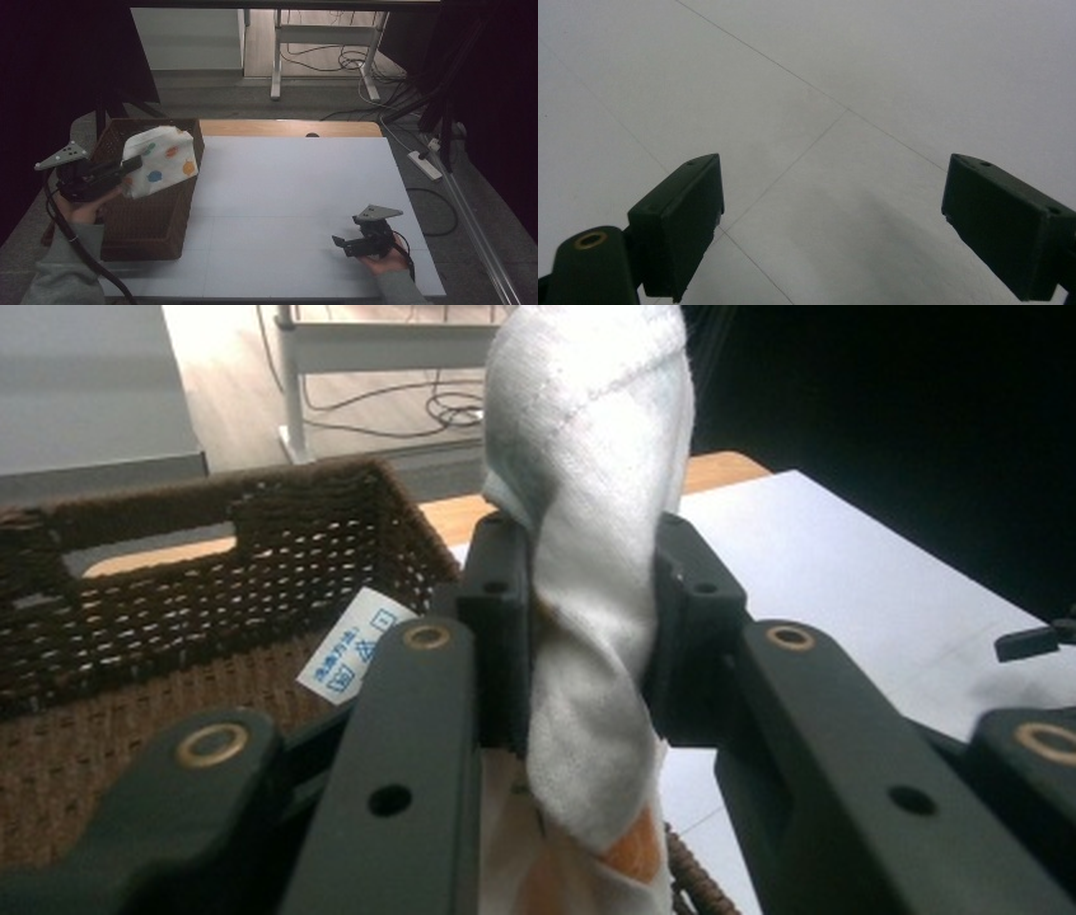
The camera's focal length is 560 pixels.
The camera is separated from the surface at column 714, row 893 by 0.189 m.
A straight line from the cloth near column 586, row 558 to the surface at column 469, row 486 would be 1.924 m long.
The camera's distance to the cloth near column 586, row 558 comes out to 0.089 m.
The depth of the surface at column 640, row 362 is 0.092 m.
